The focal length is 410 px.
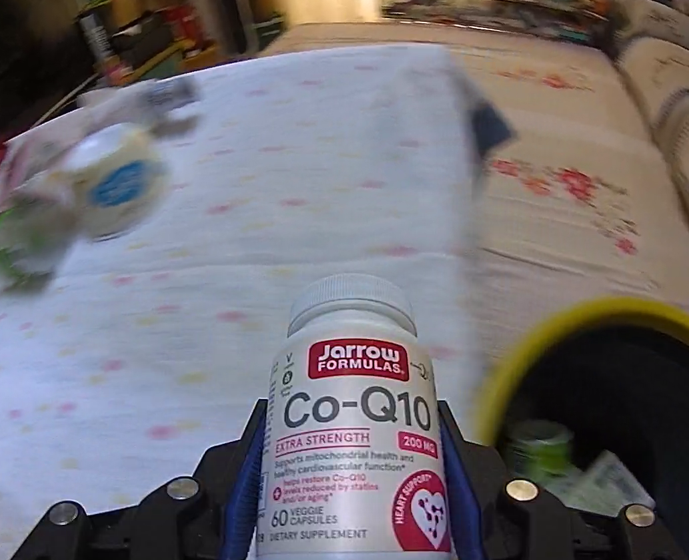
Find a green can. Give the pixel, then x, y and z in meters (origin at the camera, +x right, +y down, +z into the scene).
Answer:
(541, 448), at (0.160, 0.134, 0.283)

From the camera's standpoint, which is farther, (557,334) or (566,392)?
(566,392)

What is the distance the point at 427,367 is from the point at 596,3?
8.682 feet

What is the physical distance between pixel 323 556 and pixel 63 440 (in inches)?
7.20

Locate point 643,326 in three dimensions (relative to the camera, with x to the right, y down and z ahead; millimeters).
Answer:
(203, 28, 224)

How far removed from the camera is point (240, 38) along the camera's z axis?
6.991ft

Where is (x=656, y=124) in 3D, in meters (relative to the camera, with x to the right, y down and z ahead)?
(1.067, -0.563, 1.038)

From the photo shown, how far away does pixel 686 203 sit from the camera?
0.865 metres

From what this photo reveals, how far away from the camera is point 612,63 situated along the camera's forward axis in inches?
60.96

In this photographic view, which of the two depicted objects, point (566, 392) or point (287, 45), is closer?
point (566, 392)

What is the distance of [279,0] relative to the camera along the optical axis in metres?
2.354

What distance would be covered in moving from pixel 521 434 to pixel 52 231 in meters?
0.400

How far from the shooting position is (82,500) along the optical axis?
150 millimetres

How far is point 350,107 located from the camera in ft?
0.992

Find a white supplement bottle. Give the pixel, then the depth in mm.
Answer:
(355, 448), 81 mm

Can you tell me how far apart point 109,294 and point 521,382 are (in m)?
0.259

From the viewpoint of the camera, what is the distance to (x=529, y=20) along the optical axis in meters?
1.764

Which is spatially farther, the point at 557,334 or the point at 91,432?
the point at 557,334

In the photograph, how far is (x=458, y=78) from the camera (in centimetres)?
33.2
